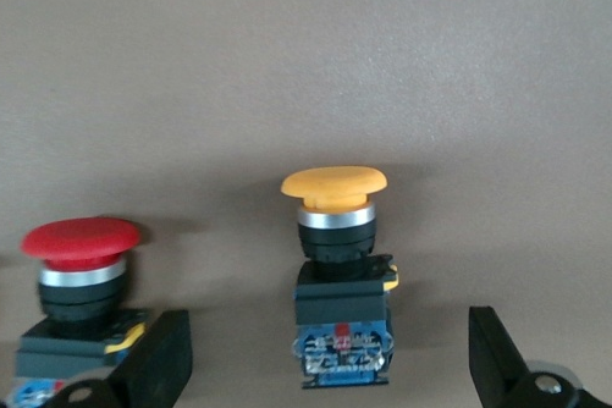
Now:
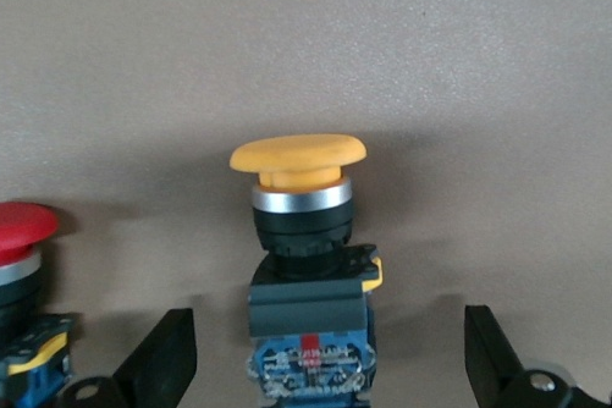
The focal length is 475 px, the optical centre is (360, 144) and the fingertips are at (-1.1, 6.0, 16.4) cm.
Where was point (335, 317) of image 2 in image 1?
[362, 310]
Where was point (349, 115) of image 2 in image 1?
[372, 150]
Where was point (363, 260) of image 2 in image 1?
[383, 267]
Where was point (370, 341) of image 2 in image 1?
[389, 330]
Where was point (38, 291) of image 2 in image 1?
[123, 289]
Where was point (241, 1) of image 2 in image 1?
[285, 60]
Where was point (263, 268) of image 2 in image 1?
[305, 270]
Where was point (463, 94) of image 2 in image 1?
[462, 135]
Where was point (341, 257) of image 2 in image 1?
[366, 263]
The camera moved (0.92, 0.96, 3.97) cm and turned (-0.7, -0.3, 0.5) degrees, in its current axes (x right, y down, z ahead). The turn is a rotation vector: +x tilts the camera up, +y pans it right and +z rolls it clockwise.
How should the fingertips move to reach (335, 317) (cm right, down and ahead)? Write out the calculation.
Same point in image 1: (362, 310)
Lens distortion: small
With the camera's turn undone = (362, 310) rotated by (0.7, 0.3, -0.5) degrees = (366, 303)
Parallax in x = 366 - 335 = 31 px
Pixels from centre = 366 - 360 = 6 px
Depth = (focal length × move right - pixels from centre × move ahead) / parallax = (475 × 0.92 - 6 × 3.97) / 31 = (437 - 23.82) / 31 = 413.18 / 31 = 13.3 cm
Right of the camera = (x - centre x) × depth / focal length = (335 - 360) × 13.3 / 475 = -0.7 cm
Down from the camera = (y - centre y) × depth / focal length = (317 - 144) × 13.3 / 475 = 4.8 cm
Offset = (right, down, depth) - fingertips = (-0.7, 4.8, 13.3) - (-1.1, 6.0, 16.4) = (0.4, -1.2, -3.1) cm
If I closed now, would that point be between the fingertips? maybe
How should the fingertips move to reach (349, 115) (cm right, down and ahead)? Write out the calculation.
Same point in image 1: (372, 150)
Lens distortion: small
With the camera's turn undone = (372, 150) rotated by (0.7, 0.3, -0.5) degrees = (375, 144)
Parallax in y = 144 - 115 = 29 px
Pixels from centre = 144 - 144 = 0 px
Depth = (focal length × move down - pixels from centre × move ahead) / parallax = (475 × 0.96 - 0 × 3.97) / 29 = (456 - 0) / 29 = 456 / 29 = 15.7 cm
Right of the camera = (x - centre x) × depth / focal length = (349 - 360) × 15.7 / 475 = -0.4 cm
Down from the camera = (y - centre y) × depth / focal length = (115 - 144) × 15.7 / 475 = -1.0 cm
Offset = (right, down, depth) - fingertips = (-0.4, -1.0, 15.7) - (-1.1, 6.0, 16.4) = (0.7, -7.0, -0.7) cm
If I closed now, would that point be between the fingertips? no
